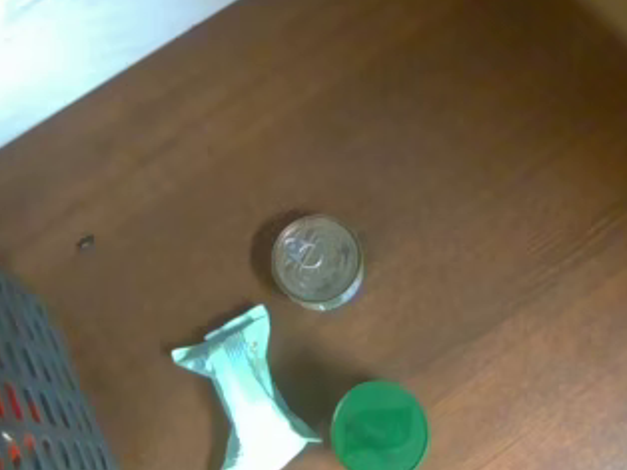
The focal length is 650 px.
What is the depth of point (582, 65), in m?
0.62
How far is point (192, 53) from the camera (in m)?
0.67
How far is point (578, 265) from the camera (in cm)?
54.3
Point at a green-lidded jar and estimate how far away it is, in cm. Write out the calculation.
Pixel: (378, 423)
Endpoints: (344, 396), (416, 468)
Span in the image = √((416 − 344)² + (468 − 396)²) = 102 px
Physical span ≈ 6.5 cm
Depth = focal length × physical span / span in the image = 650 × 6.5 / 102 = 41.4 cm
